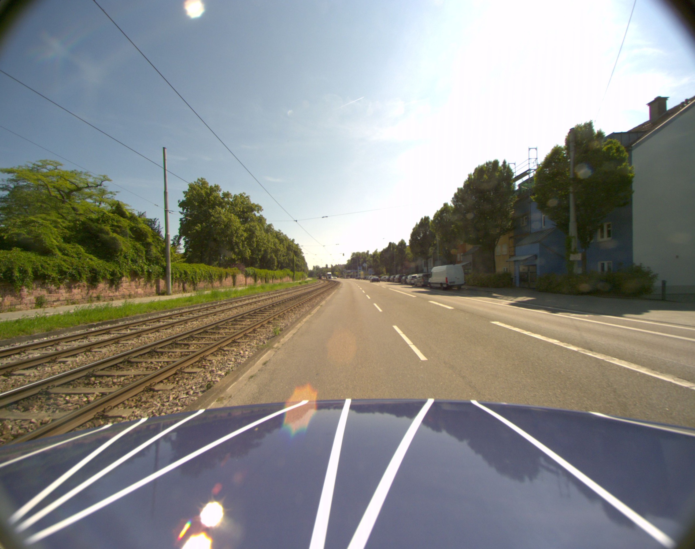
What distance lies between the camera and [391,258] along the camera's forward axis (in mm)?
75331

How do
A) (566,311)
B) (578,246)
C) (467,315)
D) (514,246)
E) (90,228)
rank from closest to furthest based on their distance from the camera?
(467,315) → (566,311) → (90,228) → (578,246) → (514,246)

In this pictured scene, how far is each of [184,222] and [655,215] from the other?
51965 millimetres

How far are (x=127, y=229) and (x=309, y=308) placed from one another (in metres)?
14.2

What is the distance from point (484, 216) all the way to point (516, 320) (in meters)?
18.8

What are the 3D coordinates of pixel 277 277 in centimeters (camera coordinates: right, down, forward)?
(-1592, 7, 5406)

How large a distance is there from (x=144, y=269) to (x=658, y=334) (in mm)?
25111

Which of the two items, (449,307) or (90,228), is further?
(90,228)

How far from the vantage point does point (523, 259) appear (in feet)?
67.3

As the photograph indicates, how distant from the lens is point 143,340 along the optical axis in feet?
23.3

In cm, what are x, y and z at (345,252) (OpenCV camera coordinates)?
(-70, -469, 4714)

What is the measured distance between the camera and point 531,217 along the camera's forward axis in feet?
79.9

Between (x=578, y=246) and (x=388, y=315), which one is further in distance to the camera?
(x=578, y=246)

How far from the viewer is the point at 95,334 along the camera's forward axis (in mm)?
7192

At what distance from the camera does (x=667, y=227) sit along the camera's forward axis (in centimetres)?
1535

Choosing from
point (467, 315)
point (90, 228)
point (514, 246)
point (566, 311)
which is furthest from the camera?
point (514, 246)

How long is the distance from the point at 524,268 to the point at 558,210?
24.1 feet

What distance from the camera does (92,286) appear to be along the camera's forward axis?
45.5ft

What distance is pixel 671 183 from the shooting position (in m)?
15.3

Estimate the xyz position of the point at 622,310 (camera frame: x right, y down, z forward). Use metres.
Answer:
(11.90, 1.44, 10.63)

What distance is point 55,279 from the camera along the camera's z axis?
12.0m

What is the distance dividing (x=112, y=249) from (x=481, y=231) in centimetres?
2984

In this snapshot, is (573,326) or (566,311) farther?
(566,311)
